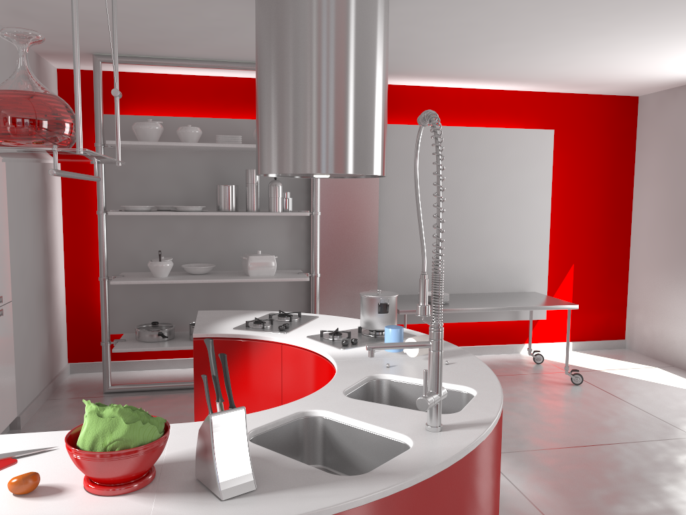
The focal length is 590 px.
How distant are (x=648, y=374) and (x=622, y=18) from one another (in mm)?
3260

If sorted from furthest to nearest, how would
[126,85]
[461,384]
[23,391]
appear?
[126,85] > [23,391] > [461,384]

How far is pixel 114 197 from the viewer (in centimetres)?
486

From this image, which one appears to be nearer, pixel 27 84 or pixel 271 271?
pixel 27 84

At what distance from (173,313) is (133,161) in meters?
1.30

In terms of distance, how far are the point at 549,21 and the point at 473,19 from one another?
46 centimetres

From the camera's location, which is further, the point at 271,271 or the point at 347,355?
the point at 271,271

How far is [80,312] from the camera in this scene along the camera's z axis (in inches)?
204

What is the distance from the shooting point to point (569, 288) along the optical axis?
6.08 meters

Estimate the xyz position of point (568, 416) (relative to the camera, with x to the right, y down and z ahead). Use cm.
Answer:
(162, 114, 427)

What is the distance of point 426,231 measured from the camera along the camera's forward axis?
5.41 metres

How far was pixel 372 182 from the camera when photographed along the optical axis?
17.0 ft

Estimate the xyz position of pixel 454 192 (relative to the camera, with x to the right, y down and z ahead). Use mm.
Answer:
(1019, -590, 5425)

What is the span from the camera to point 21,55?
1294 millimetres

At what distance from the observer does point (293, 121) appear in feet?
8.66

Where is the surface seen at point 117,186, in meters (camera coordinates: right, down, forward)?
(-1.84, -0.58, 4.85)

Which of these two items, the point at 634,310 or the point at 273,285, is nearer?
the point at 273,285

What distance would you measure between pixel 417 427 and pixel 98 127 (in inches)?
146

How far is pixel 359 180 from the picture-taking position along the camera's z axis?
517 cm

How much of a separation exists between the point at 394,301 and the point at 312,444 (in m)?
1.10

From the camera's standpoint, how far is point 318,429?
6.12ft

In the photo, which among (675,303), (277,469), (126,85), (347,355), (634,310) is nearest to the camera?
(277,469)

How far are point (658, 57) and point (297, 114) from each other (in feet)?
10.5
